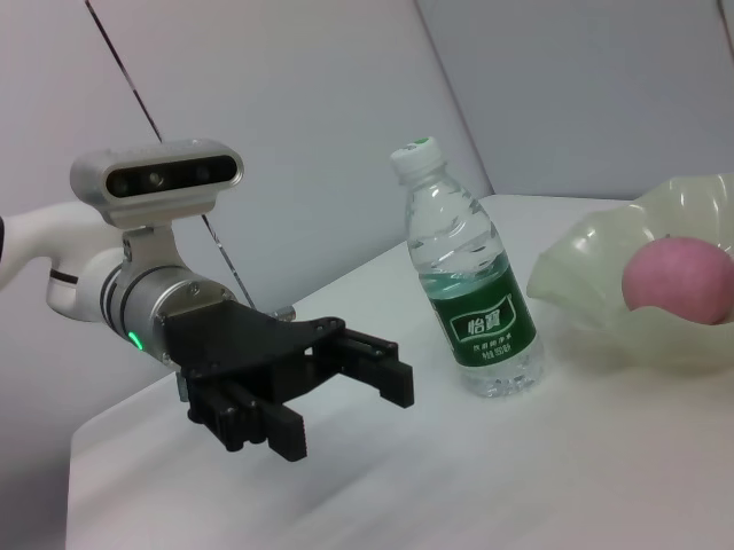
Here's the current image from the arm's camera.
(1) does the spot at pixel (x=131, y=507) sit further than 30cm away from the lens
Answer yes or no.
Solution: Yes.
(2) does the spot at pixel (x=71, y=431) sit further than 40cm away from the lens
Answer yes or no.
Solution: Yes.
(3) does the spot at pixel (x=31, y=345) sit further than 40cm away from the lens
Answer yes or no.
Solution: Yes.
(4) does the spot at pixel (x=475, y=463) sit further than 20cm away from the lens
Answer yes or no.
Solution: Yes.
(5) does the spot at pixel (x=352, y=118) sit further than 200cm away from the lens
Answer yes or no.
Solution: No.
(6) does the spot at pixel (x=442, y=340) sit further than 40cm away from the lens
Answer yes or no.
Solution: Yes.
